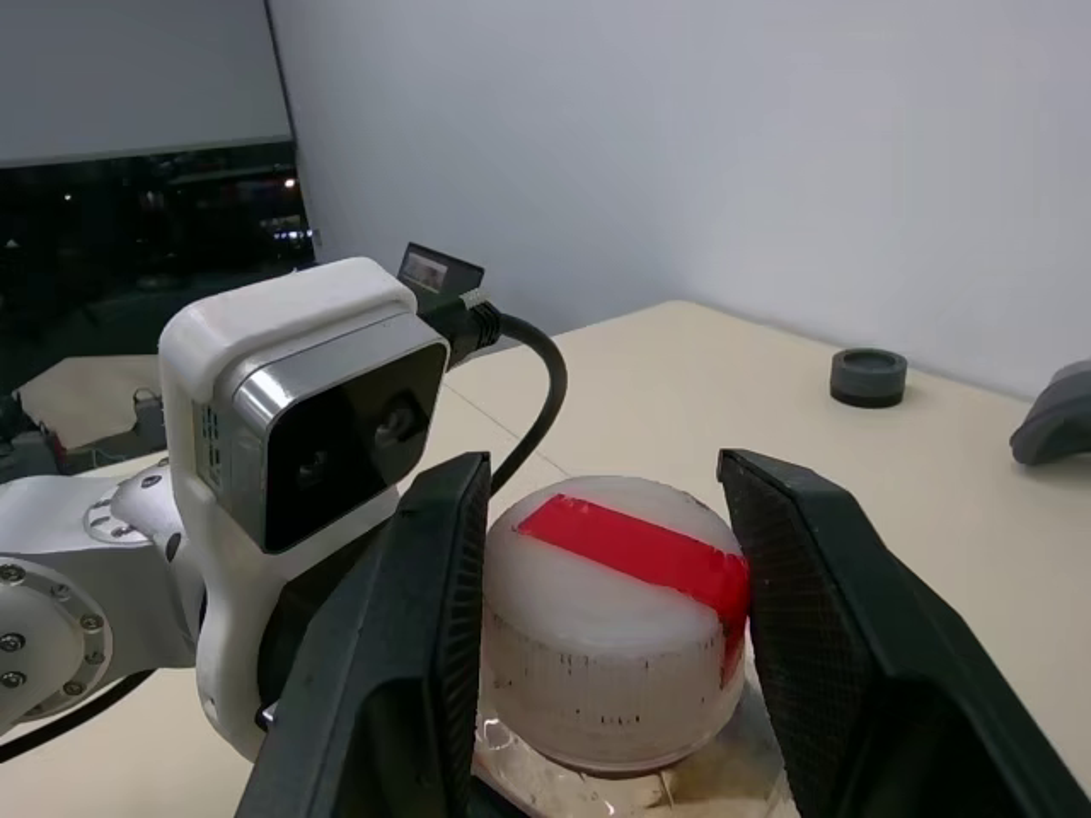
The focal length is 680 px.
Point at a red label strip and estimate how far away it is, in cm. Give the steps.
Position in the image: (641, 549)
Edge pixels: (556, 496), (743, 621)
Apparent size = √((743 - 556)² + (621 - 496)²) = 225 px
True size ≈ 3.1 cm
Depth = focal length · true size / apparent size = 680 · 3.1 / 225 = 9.4 cm
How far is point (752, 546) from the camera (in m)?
0.090
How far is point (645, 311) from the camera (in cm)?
81.1
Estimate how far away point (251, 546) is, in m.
0.131
